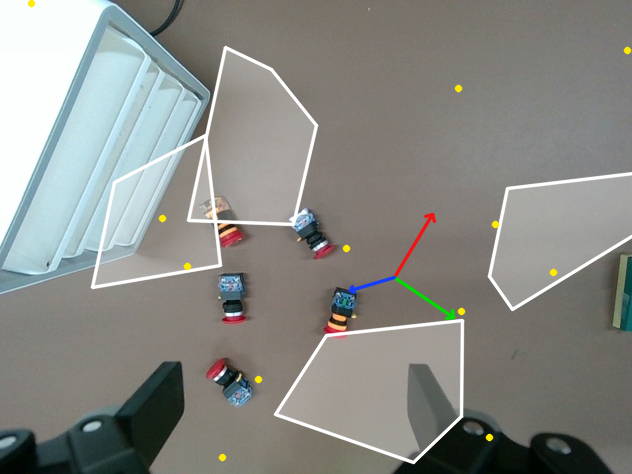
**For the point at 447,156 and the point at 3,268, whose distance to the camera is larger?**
The point at 447,156.

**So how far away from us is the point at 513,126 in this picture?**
596 millimeters.

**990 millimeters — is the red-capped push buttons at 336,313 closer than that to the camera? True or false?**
True.

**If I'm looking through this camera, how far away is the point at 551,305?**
629 millimeters.

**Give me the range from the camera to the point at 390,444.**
658 millimeters.

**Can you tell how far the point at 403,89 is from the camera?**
589 millimeters.

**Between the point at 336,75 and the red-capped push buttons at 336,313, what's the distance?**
368 millimeters.

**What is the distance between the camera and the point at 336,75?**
587 millimeters.

